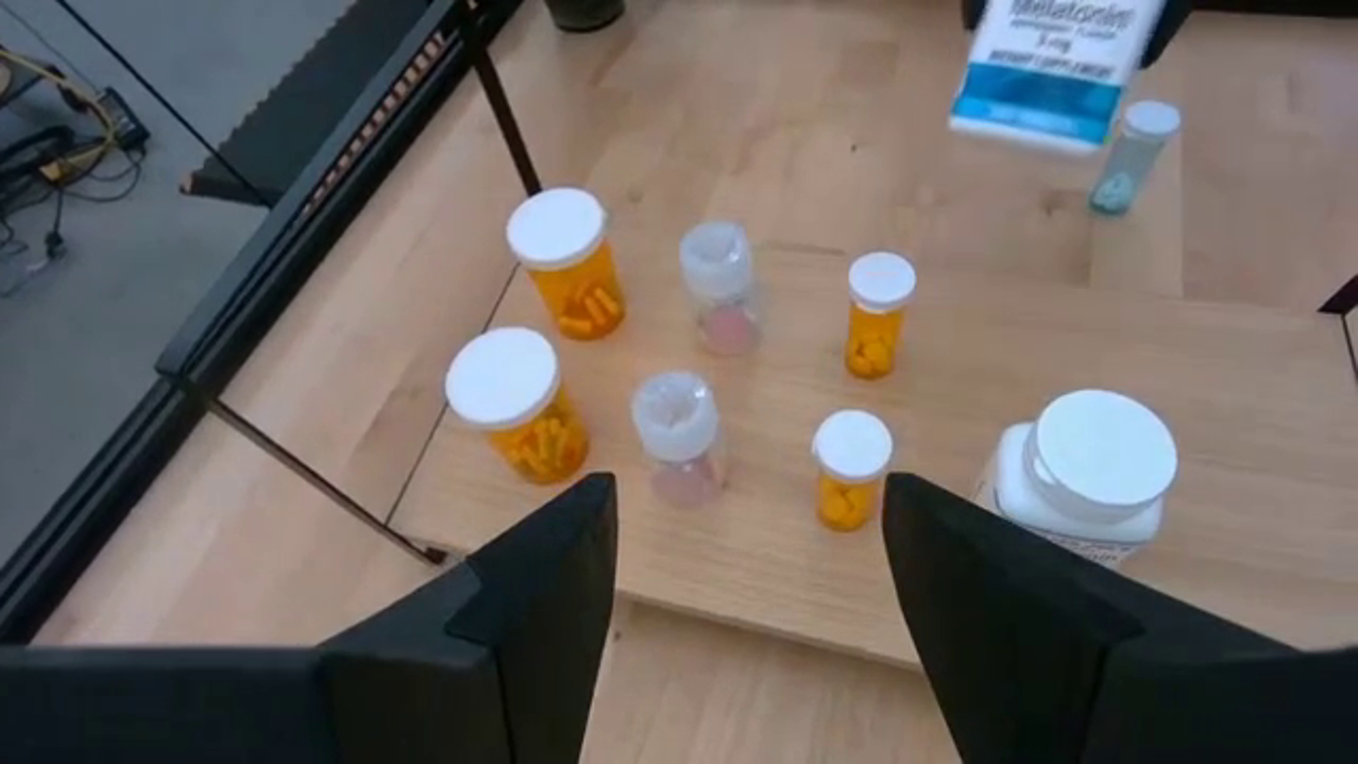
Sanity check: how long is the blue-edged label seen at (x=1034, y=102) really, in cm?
Probably 4.5 cm.

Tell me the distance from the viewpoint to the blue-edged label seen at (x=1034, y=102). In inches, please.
8.5 in or so.

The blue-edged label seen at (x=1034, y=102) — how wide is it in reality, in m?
Around 0.017 m across.

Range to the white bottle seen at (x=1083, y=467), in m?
About 0.203 m.

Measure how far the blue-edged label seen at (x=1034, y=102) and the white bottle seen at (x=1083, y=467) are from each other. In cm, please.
Close to 11.5 cm.

